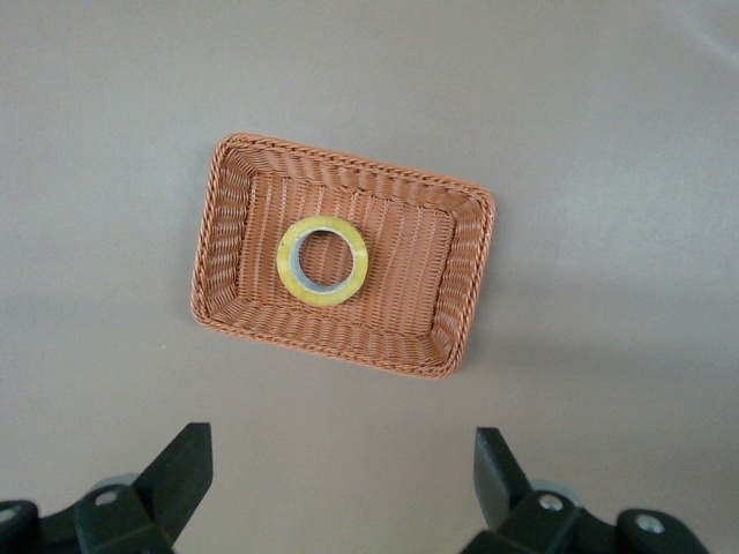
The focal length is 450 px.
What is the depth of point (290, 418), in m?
0.632
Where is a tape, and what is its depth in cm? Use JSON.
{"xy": [316, 294], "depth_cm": 55.9}
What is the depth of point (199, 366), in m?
0.626
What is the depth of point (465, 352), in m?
0.616
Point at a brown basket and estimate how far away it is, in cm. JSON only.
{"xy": [424, 224], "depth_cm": 59.1}
